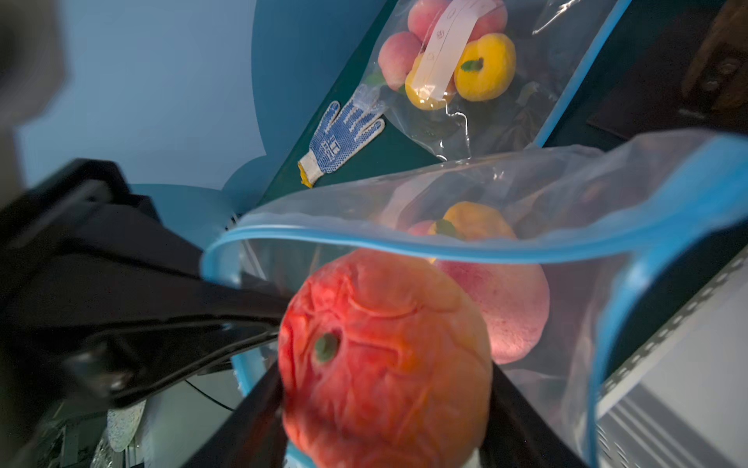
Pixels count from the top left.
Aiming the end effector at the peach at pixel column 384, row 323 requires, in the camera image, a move up.
